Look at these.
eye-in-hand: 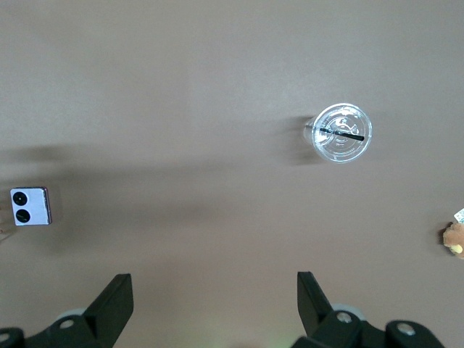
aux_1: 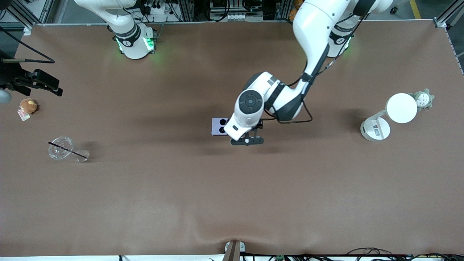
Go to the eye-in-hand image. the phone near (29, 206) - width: 0.079 m.
